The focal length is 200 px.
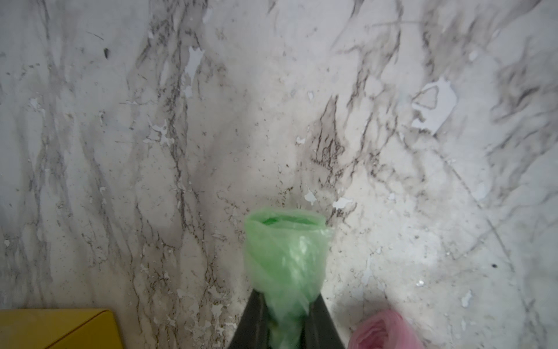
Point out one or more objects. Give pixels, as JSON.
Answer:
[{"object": "green roll", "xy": [285, 256]}]

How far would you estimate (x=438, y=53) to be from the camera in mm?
100

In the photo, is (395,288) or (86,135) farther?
(86,135)

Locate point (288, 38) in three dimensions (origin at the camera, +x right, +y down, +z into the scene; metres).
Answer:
(0.004, -0.079, 0.119)

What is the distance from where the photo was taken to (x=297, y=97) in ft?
0.40

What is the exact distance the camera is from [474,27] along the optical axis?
0.10m

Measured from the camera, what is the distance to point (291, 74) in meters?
0.12

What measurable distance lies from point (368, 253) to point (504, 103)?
99mm

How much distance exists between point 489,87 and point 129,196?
25.6 cm

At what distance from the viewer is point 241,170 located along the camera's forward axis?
0.14m

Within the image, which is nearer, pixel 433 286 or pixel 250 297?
pixel 250 297

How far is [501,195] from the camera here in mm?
101

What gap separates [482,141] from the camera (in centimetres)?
10.0

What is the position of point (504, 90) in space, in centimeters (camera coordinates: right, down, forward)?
(10.8, -4.0, 9.5)

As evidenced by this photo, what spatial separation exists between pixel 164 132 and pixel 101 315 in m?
0.18

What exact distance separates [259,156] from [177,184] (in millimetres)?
74

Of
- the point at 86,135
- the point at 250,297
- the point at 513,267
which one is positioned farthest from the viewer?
the point at 86,135

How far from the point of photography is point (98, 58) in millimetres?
161
